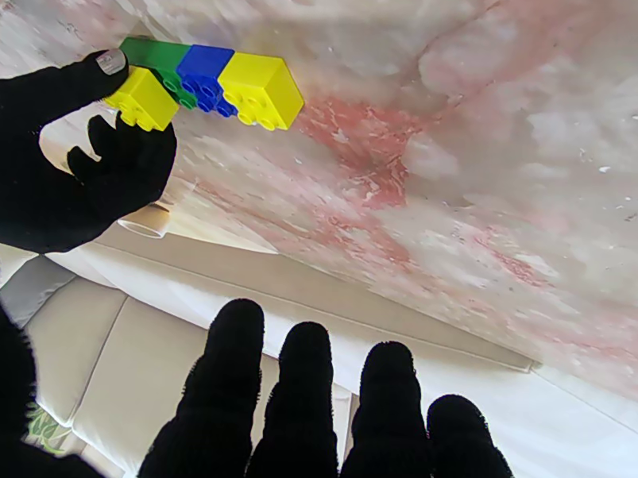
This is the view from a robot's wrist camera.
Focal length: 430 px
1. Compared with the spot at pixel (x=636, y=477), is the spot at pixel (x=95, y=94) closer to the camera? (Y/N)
Y
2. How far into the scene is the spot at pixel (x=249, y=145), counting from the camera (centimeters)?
32.6
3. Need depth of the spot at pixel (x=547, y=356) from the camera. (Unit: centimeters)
46.0
